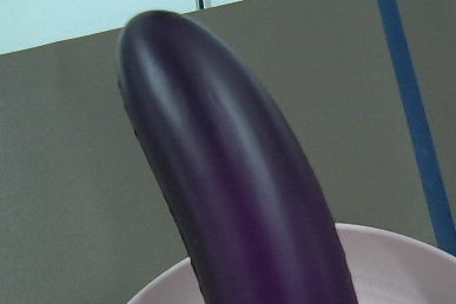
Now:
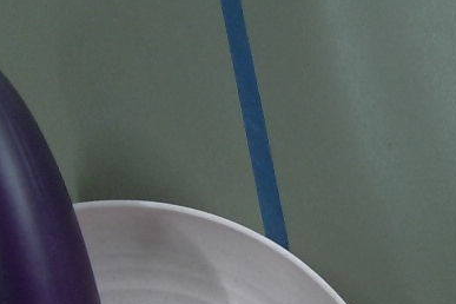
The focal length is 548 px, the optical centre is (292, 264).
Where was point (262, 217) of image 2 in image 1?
[435, 235]
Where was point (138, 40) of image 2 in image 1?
[311, 79]
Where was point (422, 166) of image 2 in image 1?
out of view
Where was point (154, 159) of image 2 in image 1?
[330, 186]
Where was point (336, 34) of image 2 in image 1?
out of view
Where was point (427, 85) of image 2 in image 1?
out of view
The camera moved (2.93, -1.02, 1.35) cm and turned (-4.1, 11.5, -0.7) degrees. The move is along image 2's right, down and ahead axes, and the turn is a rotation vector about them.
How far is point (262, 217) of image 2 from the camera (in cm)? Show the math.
Match in image 1: (435, 235)
Lens distortion: small
Without the rotation = (435, 235) rotated by (4.1, -11.5, 0.7) degrees = (323, 198)
Shift in x = 323 - 262 = 61 px
Pixels from centre = 323 - 292 = 31 px
Depth = (focal length × move right - pixels from centre × move ahead) / shift = (548 × 2.93 - 31 × 1.35) / 61 = (1605.64 - 41.85) / 61 = 1563.79 / 61 = 25.6 cm
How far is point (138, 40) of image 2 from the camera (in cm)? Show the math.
Match in image 1: (311, 79)
Lens distortion: small
Without the rotation = (311, 79) rotated by (4.1, -11.5, 0.7) degrees = (202, 31)
Shift in x = 202 - 138 = 64 px
Pixels from centre = 202 - 292 = -90 px
Depth = (focal length × move right - pixels from centre × move ahead) / shift = (548 × 2.93 - (-90) × 1.35) / 64 = (1605.64 - (-121.5)) / 64 = 1727.14 / 64 = 27.0 cm
